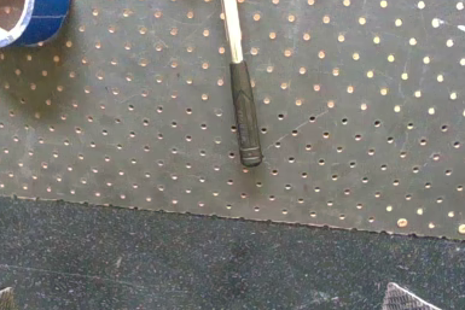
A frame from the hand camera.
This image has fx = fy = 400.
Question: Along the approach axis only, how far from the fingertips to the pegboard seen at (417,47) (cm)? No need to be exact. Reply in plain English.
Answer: The gripper's remaining advance to be level with the pegboard seen at (417,47) is 23 centimetres.

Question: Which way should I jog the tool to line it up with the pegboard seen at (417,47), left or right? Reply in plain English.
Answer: To grasp the pegboard seen at (417,47), the jaws have to slide right.

